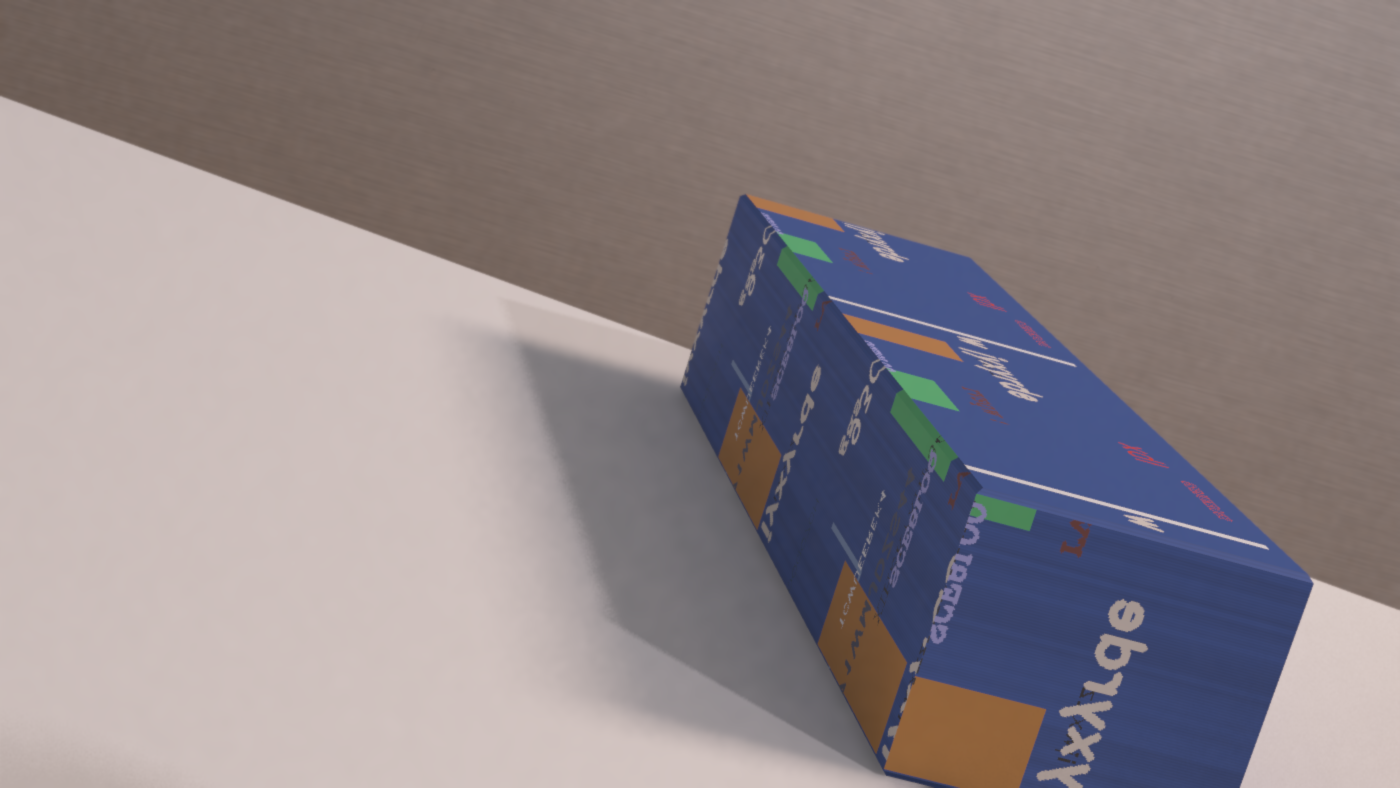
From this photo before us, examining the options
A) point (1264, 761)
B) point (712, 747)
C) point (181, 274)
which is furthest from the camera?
point (181, 274)

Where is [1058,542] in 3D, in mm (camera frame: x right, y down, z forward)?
(45, 19, 384)

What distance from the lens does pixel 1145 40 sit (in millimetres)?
3175

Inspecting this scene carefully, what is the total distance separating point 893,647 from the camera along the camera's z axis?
1.307 ft

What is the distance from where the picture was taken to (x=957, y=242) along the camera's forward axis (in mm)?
3213

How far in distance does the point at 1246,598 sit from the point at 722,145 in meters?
2.800

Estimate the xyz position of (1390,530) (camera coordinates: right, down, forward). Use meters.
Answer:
(0.743, 0.147, 3.312)

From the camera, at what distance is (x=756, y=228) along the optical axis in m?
0.547

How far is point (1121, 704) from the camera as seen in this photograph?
1.282ft

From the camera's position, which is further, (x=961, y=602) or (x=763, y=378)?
(x=763, y=378)

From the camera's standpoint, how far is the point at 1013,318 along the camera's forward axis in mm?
521

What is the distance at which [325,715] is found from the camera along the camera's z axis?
0.349 metres

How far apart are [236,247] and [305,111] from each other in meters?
2.595

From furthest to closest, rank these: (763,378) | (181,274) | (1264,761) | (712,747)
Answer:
(181,274), (763,378), (1264,761), (712,747)

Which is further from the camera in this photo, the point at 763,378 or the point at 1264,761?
the point at 763,378

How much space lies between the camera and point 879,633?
406mm

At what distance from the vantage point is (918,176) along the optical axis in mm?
3194

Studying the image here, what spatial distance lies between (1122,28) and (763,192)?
1.333ft

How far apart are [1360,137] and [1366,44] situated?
3.82 inches

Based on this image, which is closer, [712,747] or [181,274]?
[712,747]

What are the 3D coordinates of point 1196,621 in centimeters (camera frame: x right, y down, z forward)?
(6.3, 2.9, 38.9)

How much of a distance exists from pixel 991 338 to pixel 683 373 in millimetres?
111

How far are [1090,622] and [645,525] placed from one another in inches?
4.09
